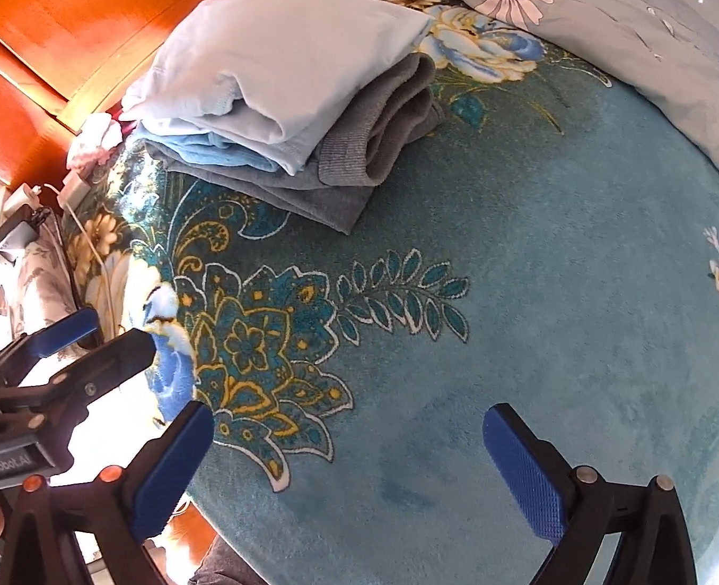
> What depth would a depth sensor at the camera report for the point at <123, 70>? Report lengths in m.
0.320
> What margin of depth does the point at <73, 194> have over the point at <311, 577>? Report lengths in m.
0.141
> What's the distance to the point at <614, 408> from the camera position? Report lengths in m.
0.178
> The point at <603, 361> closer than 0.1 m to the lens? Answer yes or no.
No
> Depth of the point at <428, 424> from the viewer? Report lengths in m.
0.201
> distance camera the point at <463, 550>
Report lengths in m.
0.168
